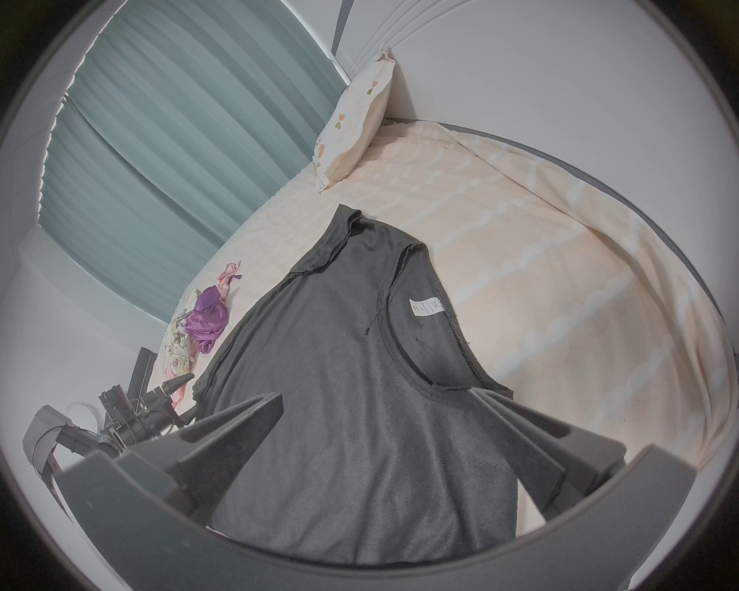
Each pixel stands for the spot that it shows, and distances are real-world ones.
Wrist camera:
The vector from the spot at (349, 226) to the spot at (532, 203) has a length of 268 mm.
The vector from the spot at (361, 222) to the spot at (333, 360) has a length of 219 mm.
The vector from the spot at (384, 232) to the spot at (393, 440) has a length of 250 mm.
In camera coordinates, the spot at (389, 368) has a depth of 181 mm.
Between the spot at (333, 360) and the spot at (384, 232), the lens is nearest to the spot at (333, 360).
